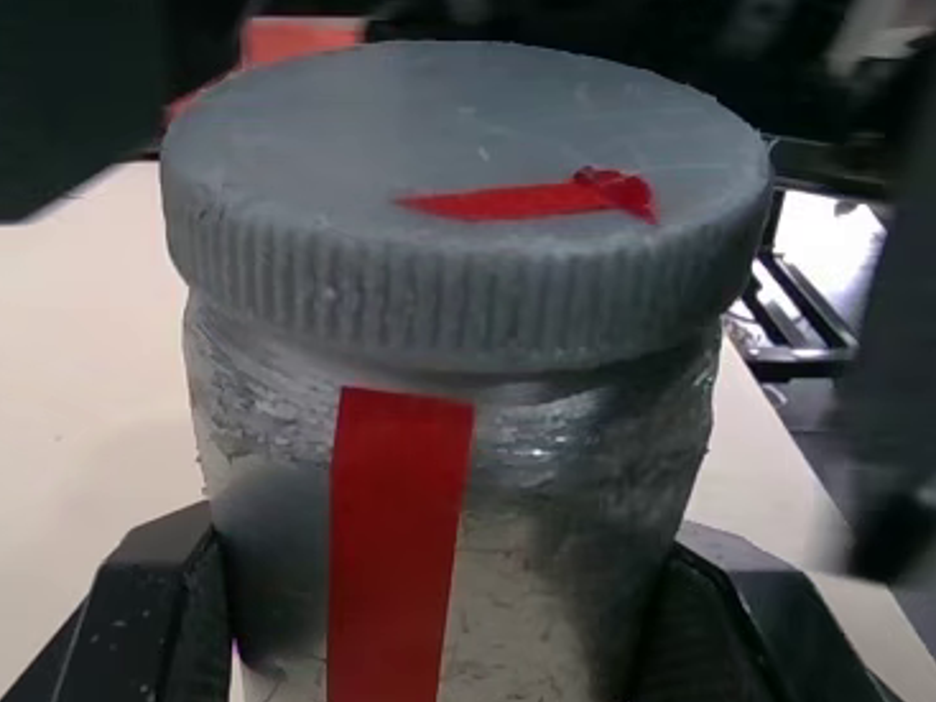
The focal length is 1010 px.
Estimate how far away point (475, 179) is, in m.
0.069
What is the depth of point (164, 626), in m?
0.075
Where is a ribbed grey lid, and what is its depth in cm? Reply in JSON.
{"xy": [289, 169], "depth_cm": 7.0}
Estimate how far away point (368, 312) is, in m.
0.064
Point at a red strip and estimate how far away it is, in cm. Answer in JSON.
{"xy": [595, 190], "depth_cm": 6.8}
